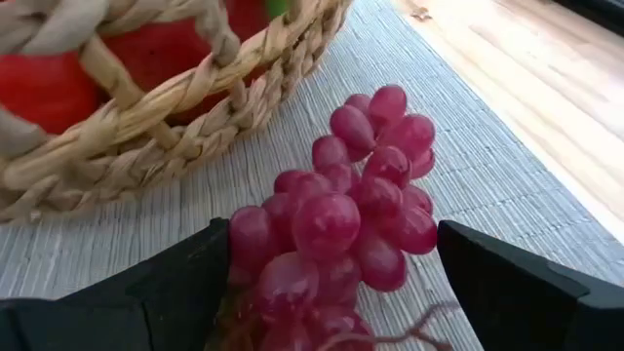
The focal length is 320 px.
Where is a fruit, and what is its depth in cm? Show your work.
Position in the image: (326, 220)
Opposite edges: (292, 227), (359, 227)
Apparent size = 359 - 292 = 67 px
Real size ≈ 1.9 cm
Distance = focal length * real size / apparent size = 320 * 1.9 / 67 = 9.1 cm
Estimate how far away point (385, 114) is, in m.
0.125
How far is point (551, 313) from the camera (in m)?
0.063
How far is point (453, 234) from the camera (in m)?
0.097
